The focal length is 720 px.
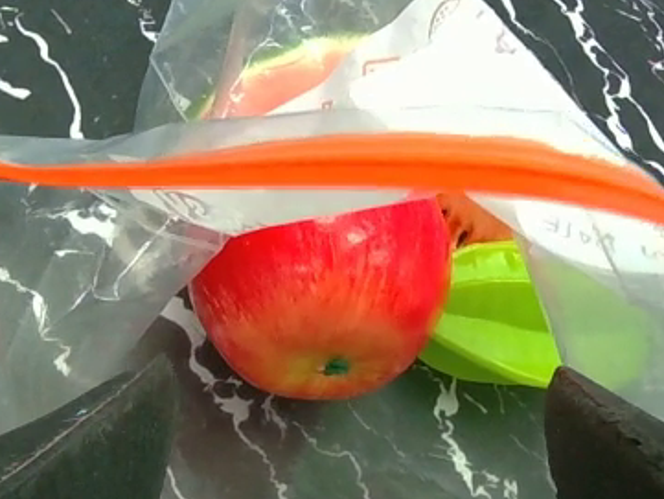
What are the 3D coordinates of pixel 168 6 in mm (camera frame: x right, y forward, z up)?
(-64, 293, 96)

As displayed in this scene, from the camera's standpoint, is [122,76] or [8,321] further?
[122,76]

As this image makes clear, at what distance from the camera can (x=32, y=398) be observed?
210 millimetres

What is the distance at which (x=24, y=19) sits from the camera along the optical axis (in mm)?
265

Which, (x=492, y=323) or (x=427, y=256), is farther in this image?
(x=492, y=323)

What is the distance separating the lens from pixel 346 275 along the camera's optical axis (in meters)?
0.190

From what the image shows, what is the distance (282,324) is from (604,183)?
0.126m

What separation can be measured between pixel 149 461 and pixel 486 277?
0.482ft

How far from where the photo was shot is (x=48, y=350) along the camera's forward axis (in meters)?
0.218

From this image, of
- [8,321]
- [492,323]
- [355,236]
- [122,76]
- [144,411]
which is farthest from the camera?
[122,76]

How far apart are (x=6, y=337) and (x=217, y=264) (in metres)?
0.070

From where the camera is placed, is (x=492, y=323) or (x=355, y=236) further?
(x=492, y=323)

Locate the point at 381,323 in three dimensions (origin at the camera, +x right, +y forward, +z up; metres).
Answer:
(0.014, 0.196, -0.020)

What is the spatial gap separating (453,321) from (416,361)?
0.031 metres

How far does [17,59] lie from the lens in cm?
25.7

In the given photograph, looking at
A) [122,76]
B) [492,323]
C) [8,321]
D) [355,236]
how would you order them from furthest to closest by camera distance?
[122,76] > [492,323] > [8,321] > [355,236]

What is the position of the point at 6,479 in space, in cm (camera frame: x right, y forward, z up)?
(-3.9, 8.6, -2.7)

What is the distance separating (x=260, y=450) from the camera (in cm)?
22.9

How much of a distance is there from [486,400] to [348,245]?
0.375 feet

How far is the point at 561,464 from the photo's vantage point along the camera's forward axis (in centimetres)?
13.0

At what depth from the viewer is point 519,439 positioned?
270 mm

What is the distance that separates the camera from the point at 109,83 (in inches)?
10.52

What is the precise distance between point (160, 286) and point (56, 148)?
5.9 centimetres
